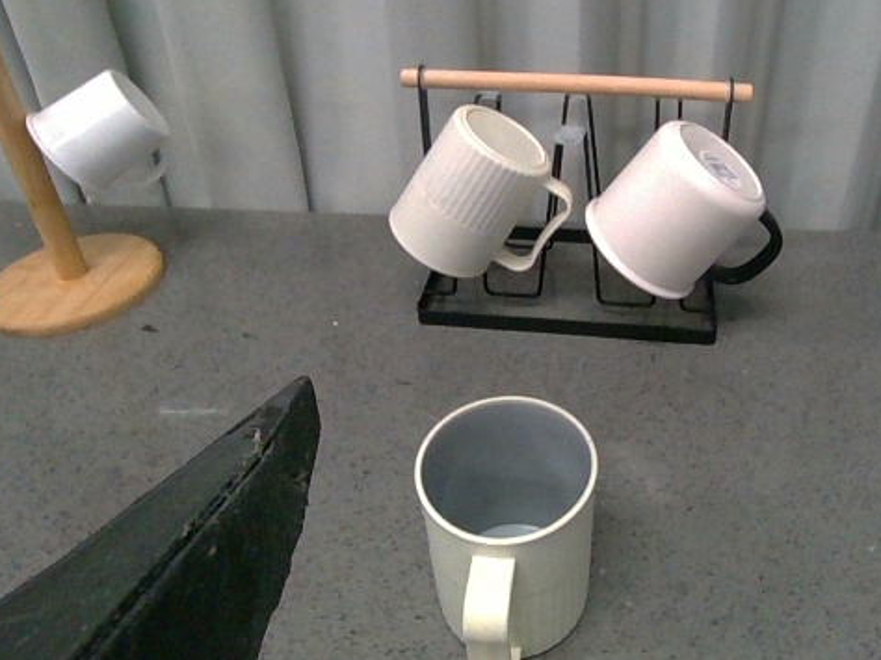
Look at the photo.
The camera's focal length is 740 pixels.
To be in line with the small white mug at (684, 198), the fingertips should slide 7.6 centimetres to the right.
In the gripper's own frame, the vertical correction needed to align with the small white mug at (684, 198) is 14.2 centimetres down.
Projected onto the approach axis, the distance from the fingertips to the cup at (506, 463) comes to 19.6 centimetres.
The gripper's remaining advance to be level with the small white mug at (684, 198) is 33.1 centimetres.
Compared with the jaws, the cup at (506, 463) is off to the left.
